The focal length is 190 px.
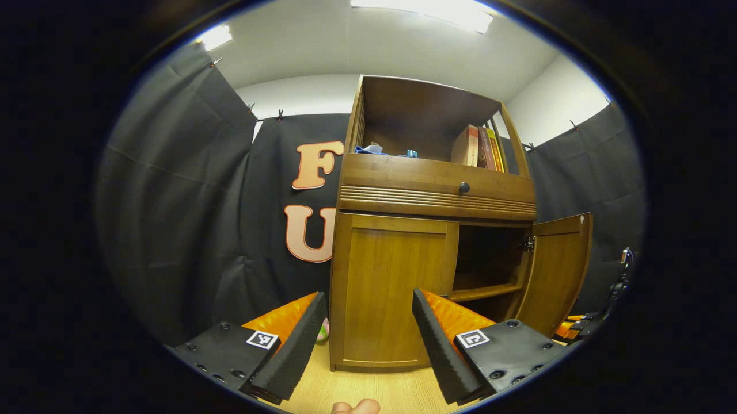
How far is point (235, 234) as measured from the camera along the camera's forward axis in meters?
0.771

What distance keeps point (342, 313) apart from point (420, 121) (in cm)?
95.9

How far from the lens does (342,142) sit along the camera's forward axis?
3.165 ft

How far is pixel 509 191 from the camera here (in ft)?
1.292

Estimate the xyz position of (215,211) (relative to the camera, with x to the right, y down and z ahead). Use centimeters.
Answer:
(-74.4, 0.9, 67.3)

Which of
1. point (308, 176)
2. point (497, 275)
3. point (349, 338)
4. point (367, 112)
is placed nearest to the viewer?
point (349, 338)

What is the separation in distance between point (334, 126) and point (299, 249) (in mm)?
837

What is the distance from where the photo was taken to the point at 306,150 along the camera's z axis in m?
0.959

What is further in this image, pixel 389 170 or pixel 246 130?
pixel 246 130

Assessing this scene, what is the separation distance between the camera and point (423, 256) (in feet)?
1.266

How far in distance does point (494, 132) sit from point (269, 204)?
118.7 cm

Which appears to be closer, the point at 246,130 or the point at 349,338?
the point at 349,338

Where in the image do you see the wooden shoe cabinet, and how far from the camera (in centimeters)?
[432,189], 40.1 centimeters

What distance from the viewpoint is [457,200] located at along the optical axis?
0.395m

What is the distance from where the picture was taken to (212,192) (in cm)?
64.7

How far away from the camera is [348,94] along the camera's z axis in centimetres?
117.9

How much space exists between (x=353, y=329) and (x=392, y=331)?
0.100 metres

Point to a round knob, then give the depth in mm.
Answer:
(464, 188), 387 mm

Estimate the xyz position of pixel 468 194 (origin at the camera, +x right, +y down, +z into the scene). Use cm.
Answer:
(24.3, -4.1, 39.7)
